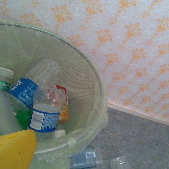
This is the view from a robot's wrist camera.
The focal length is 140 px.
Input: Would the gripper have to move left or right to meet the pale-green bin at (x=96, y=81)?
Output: left
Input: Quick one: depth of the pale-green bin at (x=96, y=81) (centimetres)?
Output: 30.8 cm
